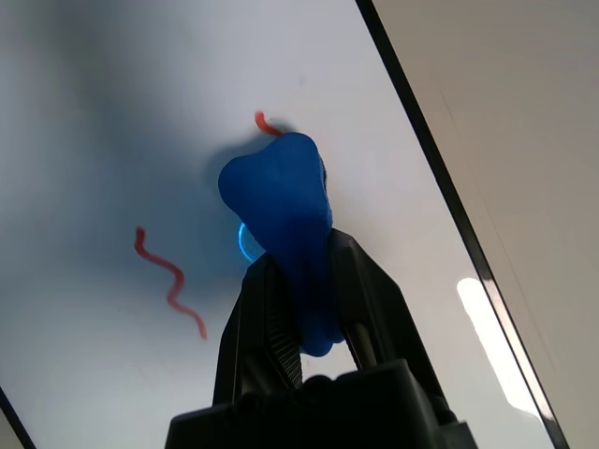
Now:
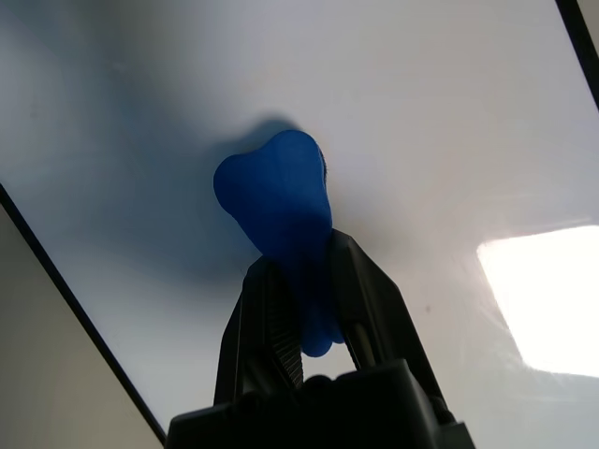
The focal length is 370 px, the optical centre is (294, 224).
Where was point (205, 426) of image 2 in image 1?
on the gripper
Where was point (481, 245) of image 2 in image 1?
hidden
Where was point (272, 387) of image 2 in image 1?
on the gripper
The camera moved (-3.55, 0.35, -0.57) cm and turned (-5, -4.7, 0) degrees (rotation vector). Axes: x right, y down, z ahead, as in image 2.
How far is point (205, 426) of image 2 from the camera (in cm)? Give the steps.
Match in image 1: it moves with the camera, so can't triangulate
Depth by eye ≈ 6.8 cm
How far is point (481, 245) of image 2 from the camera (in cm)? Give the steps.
Match in image 1: hidden, so can't triangulate
Depth by eye ≈ 14.4 cm
